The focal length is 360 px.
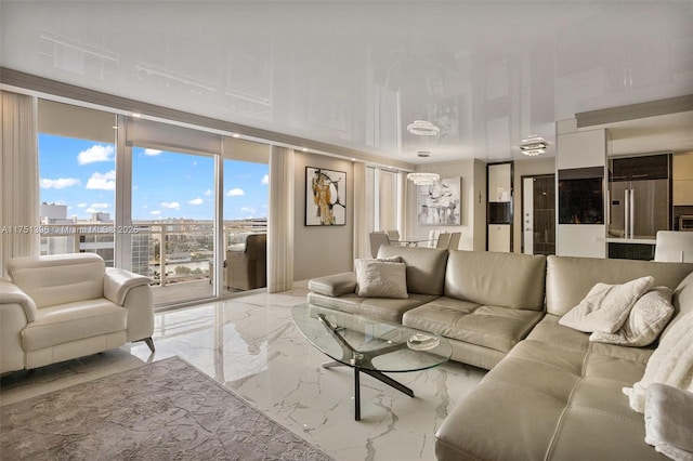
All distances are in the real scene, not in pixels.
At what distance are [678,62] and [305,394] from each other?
4012 mm

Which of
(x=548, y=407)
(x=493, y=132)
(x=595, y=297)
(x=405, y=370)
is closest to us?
(x=548, y=407)

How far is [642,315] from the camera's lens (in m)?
2.08

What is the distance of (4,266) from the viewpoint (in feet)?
10.6

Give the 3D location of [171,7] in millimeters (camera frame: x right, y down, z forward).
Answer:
(-1070, -1368, 2176)

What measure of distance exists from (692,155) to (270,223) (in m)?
7.64

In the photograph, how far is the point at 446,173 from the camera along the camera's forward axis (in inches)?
329

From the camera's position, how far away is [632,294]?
2.22 meters

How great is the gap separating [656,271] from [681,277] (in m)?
0.13

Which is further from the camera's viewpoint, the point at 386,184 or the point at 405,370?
the point at 386,184

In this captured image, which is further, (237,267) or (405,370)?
(237,267)

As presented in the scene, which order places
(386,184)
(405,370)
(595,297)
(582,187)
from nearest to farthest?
(405,370) < (595,297) < (582,187) < (386,184)

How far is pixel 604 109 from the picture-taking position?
4273 mm

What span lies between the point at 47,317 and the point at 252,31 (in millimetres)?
2546

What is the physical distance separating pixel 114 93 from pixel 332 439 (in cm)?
381

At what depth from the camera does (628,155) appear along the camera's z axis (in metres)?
6.89

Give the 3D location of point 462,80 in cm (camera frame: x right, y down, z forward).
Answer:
(112, -144, 343)

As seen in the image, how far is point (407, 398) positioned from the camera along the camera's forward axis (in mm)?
2334

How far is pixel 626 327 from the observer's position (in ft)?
7.11

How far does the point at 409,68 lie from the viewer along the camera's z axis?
10.2ft

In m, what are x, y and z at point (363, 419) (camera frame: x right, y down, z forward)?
(0.10, 1.12, 2.10)

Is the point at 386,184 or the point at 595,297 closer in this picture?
the point at 595,297

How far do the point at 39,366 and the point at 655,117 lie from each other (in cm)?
634
